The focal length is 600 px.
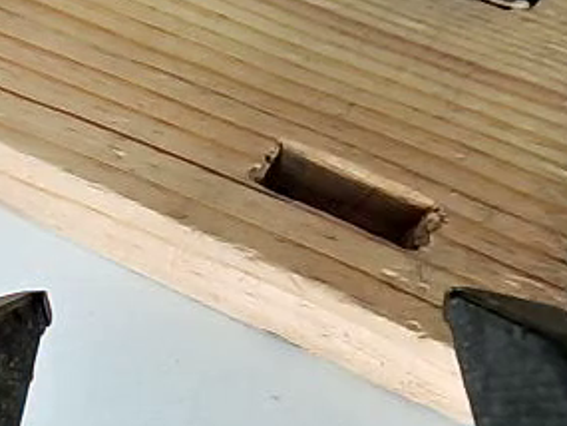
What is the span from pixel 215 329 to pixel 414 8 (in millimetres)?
100

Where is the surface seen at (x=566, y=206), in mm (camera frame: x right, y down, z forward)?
(60, -1, 137)

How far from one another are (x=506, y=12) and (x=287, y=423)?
0.124m

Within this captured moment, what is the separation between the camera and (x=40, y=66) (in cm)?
13.7

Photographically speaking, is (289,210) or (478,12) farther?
(478,12)

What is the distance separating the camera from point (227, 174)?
5.01 inches

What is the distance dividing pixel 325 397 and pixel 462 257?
1.77 inches

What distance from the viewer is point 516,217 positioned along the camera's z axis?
0.133 m

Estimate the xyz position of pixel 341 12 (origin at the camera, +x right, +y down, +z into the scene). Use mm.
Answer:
(15, -52, 164)

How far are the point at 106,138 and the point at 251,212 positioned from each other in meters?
0.036

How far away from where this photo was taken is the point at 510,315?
82 mm

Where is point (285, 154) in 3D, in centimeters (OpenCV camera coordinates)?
(0.0, -1.3, 13.6)

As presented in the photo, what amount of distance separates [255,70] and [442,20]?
5.5cm

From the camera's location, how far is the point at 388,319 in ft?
0.374

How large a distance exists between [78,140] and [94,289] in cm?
3.8

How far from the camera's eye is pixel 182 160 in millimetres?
128

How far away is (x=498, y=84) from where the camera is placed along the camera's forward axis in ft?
0.516

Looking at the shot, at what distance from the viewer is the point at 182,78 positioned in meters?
0.141

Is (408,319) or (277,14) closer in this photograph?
(408,319)

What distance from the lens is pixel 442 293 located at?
0.391ft

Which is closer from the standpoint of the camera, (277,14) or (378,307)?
(378,307)
